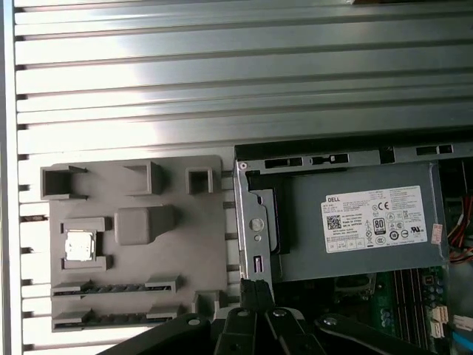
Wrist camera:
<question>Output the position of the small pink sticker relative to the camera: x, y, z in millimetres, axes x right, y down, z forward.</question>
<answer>152, 36, 218</answer>
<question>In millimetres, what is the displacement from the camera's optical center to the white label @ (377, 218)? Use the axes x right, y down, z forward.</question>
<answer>106, 28, 218</answer>
